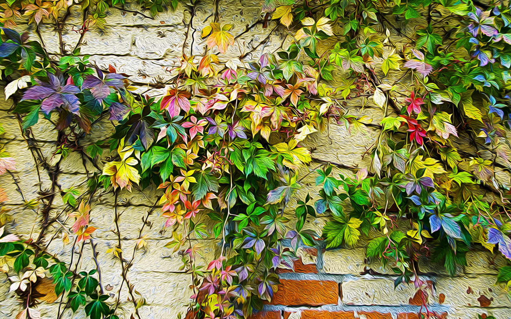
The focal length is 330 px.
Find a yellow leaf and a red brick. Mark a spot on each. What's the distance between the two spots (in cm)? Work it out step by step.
Yellow leaf: at (292, 154), depth ≈ 84.6 cm
Red brick: at (306, 293), depth ≈ 85.5 cm
Offset in the image plane ≈ 36.6 cm
Depth offset = 85.5 - 84.6 = 0.9 cm
Straight-line distance = √(offset in the image plane² + depth offset²) = √(36.6² + 0.9²) = 36.6 cm
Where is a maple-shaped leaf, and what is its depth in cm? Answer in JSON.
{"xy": [54, 94], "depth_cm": 79.8}
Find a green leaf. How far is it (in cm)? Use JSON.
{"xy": [342, 231], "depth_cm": 84.9}
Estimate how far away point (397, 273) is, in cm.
85.4
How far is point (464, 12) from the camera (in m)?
0.886
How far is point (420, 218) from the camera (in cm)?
82.7
